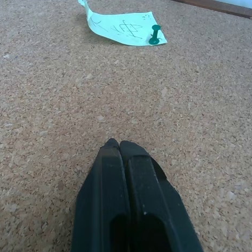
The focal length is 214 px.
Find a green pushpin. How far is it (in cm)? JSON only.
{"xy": [154, 35], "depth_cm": 16.5}
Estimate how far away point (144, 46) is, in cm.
16.5
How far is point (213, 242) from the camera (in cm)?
8.5
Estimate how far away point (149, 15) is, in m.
0.195
